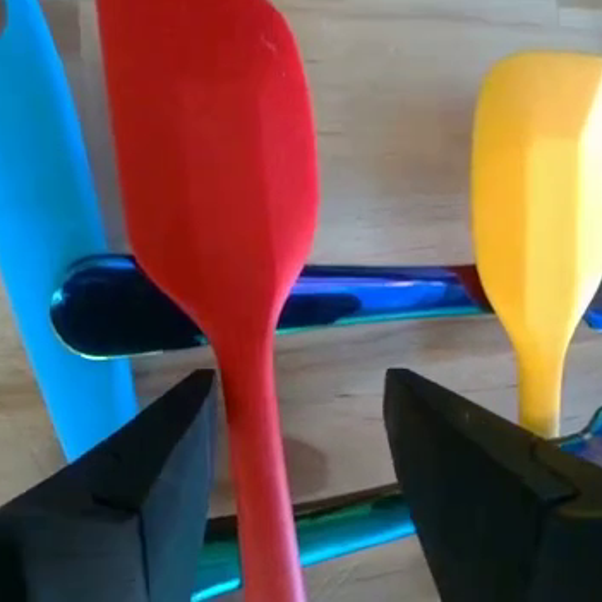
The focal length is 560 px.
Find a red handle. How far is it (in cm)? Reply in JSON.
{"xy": [266, 518], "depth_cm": 11.1}
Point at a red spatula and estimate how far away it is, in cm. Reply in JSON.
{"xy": [208, 98], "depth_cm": 10.5}
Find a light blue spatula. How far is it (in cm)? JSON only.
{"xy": [14, 112], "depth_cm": 10.7}
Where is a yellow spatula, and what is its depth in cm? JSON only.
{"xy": [541, 119], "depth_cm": 12.3}
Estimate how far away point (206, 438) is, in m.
0.09
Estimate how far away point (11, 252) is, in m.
0.11
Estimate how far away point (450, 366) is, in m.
0.15
